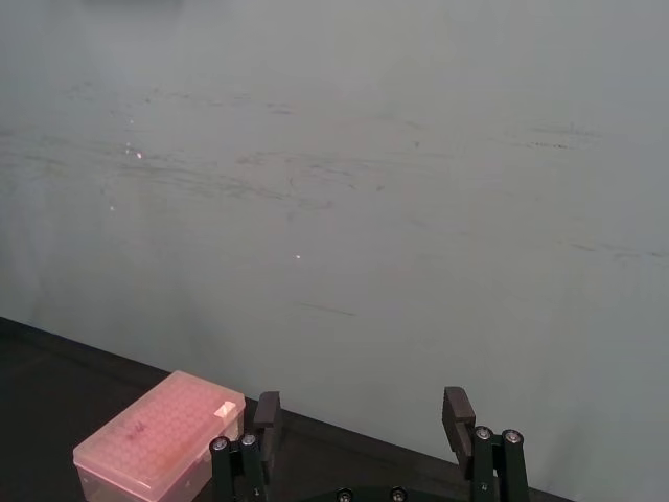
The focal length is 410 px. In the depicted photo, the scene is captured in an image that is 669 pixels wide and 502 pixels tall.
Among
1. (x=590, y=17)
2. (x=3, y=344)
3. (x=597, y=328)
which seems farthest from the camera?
(x=597, y=328)

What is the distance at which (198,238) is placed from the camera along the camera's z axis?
768 mm

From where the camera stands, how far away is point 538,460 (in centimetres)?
69.0

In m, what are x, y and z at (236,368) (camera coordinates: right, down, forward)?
(-0.211, 0.231, 0.853)

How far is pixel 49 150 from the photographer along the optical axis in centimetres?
81.8

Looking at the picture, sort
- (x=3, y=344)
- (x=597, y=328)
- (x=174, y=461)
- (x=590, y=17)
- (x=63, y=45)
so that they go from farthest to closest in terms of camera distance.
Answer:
(x=63, y=45)
(x=597, y=328)
(x=3, y=344)
(x=590, y=17)
(x=174, y=461)

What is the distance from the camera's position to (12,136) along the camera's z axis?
84.0cm

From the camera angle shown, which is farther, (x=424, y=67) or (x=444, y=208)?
(x=444, y=208)

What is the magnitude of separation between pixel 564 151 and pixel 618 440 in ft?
1.498

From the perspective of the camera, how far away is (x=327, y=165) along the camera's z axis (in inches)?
25.01

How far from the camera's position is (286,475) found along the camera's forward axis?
0.374 m

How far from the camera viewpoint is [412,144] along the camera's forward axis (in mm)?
583

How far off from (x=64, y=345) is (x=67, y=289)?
1.653ft

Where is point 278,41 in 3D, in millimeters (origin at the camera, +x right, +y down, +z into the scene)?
(-87, -315, 595)

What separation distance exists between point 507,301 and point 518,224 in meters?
0.120

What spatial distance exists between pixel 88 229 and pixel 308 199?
0.516 m

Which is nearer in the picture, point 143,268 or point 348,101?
point 348,101

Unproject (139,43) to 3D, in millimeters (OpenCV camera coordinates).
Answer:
(-328, -353, 671)

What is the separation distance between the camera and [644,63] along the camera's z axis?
0.467 meters

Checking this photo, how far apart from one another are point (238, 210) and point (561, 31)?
53.0cm

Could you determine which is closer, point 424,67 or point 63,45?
point 424,67

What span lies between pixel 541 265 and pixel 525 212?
8.0 cm

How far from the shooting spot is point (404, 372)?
28.28 inches
